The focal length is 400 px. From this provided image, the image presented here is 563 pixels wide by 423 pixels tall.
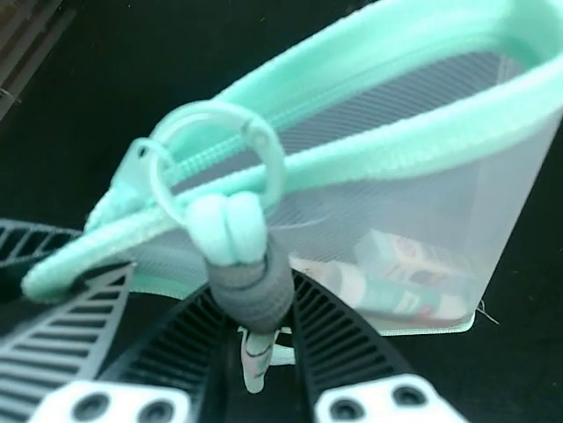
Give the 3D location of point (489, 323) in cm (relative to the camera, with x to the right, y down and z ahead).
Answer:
(13.2, 7.4, 25.3)

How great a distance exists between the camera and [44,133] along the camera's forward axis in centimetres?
50.2

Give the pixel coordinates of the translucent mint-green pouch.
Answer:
(413, 185)

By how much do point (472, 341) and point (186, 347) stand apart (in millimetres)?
221

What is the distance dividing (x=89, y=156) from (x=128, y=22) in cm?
18.2

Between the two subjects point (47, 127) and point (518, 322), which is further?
point (47, 127)

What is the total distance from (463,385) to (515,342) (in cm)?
4.1

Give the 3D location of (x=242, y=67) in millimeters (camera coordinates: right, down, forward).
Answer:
(-38, -143, 412)

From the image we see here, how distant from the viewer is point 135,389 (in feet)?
0.250

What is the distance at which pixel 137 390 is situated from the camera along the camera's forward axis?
7.6cm

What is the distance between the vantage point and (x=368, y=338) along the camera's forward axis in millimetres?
96

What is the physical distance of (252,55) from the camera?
411 millimetres

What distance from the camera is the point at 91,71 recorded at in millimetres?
504

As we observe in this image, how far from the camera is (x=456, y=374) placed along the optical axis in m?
0.250

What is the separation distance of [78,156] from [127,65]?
4.83 inches

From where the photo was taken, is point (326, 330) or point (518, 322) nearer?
point (326, 330)

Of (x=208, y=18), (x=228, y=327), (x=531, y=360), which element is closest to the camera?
(x=228, y=327)

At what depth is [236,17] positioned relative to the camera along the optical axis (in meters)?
0.434
